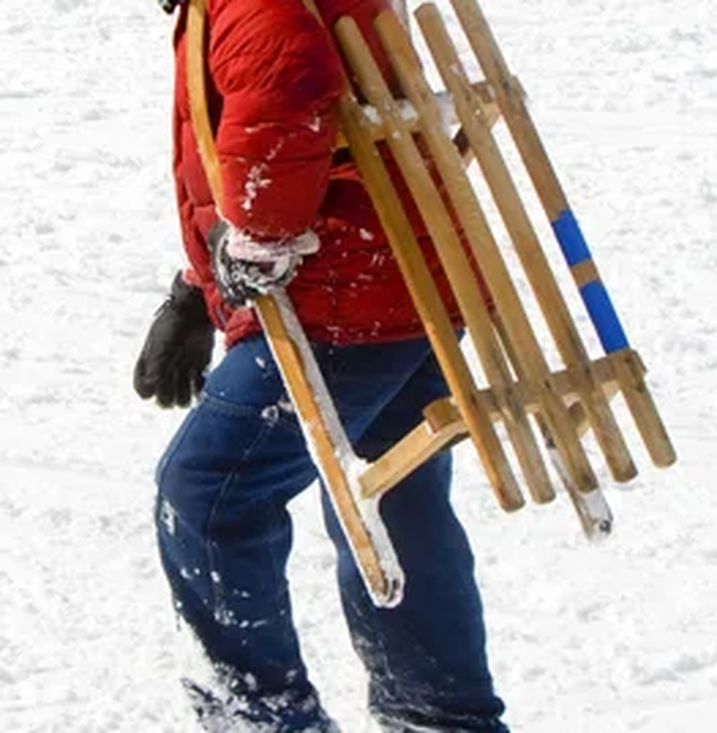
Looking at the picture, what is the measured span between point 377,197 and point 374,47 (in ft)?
0.75

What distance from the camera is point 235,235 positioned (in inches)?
103

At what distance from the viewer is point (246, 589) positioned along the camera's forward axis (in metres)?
2.96

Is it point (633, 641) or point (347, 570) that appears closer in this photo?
point (347, 570)

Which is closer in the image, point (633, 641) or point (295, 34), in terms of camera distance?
point (295, 34)

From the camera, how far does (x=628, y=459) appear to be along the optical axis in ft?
9.15

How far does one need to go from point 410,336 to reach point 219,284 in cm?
34

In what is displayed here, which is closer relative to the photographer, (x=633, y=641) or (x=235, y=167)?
(x=235, y=167)

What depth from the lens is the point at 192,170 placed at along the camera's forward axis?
2.83m

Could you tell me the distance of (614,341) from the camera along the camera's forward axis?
2.79 m

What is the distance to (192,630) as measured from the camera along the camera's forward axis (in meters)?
3.03

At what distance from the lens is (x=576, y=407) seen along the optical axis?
9.26 ft

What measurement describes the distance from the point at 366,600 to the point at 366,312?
536 millimetres

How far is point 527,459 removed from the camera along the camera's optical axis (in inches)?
105

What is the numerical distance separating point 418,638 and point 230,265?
2.49ft

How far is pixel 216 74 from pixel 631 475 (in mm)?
833

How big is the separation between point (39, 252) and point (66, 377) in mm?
891

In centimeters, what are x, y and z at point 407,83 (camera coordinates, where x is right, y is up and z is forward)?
(7, 40, 265)

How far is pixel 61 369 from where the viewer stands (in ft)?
15.8

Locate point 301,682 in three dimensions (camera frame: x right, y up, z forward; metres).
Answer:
(-0.09, -0.52, 3.09)

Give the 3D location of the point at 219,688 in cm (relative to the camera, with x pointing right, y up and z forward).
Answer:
(-22, -52, 305)

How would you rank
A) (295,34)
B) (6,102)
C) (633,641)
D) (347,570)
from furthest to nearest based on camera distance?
(6,102) → (633,641) → (347,570) → (295,34)

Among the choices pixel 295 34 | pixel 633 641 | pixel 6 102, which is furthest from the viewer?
pixel 6 102
